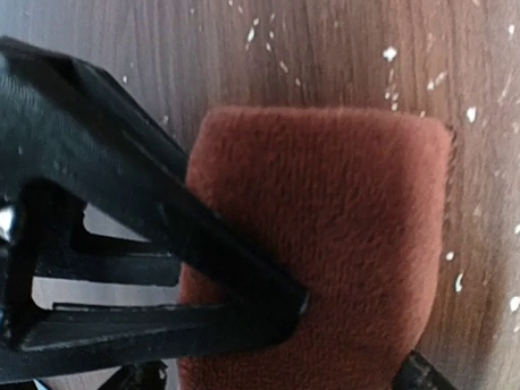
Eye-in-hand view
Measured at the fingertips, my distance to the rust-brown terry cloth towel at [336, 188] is 5.2 cm.
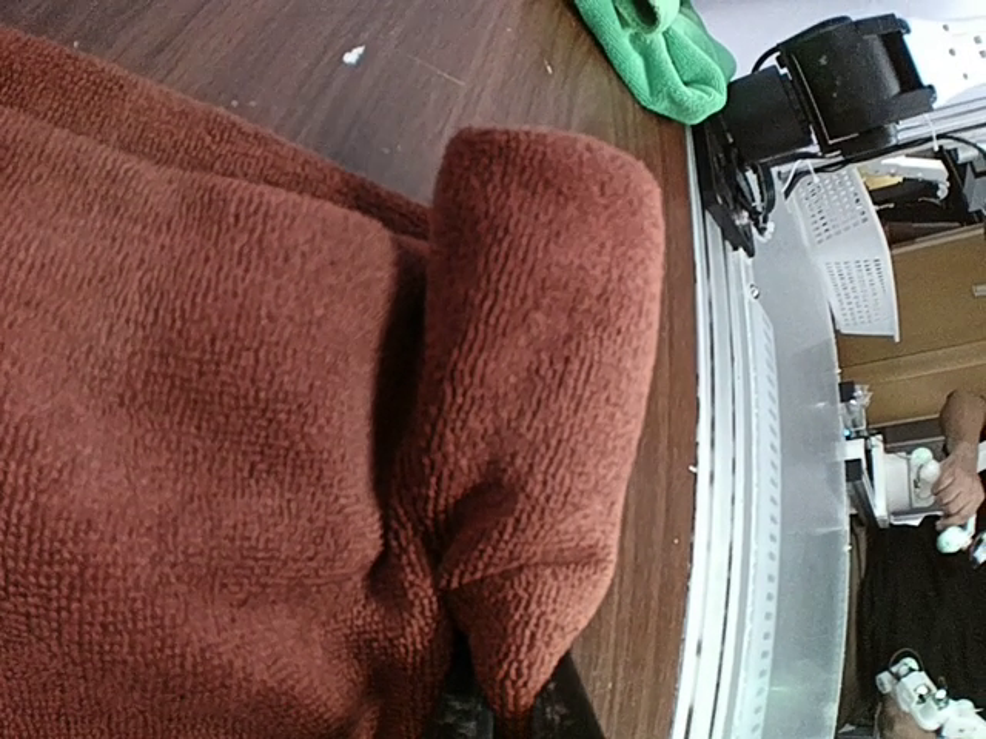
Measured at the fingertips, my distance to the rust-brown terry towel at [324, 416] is 6.0 cm.
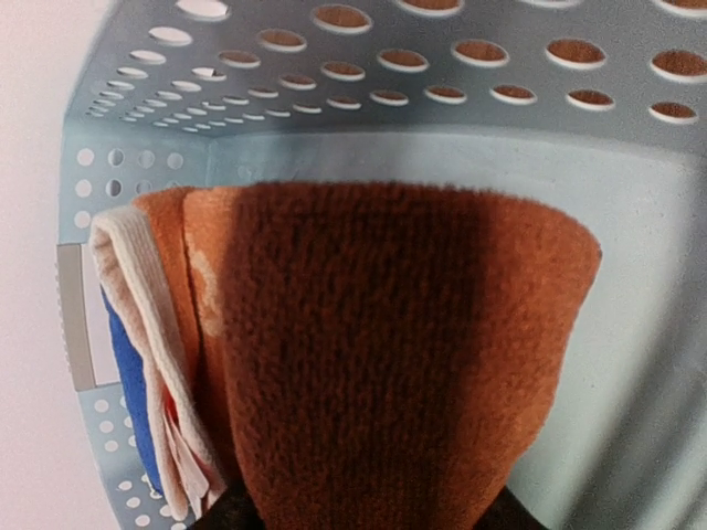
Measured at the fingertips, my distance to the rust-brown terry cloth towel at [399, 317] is 6.8 cm.
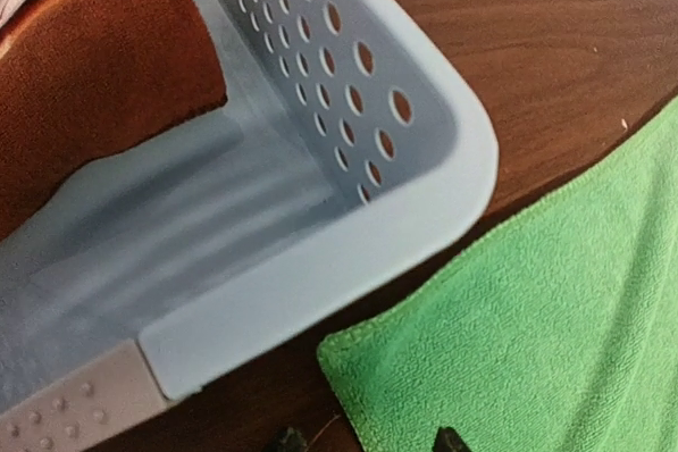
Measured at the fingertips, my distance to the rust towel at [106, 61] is 14.0 cm.
